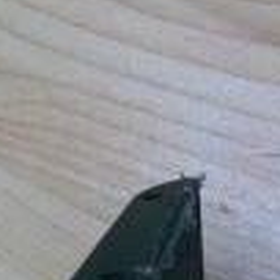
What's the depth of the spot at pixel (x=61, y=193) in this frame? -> 5.0 inches
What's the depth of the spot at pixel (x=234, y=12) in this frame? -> 5.7 inches
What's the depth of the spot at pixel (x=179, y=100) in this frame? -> 5.3 inches
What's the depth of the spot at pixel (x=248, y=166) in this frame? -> 4.7 inches
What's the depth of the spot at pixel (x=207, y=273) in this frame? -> 4.3 inches
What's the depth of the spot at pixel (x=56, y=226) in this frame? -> 4.8 inches
